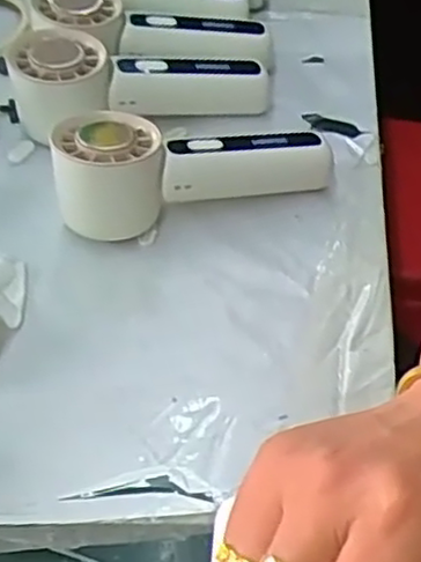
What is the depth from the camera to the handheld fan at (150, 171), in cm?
45.1
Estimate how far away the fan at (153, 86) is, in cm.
49.9
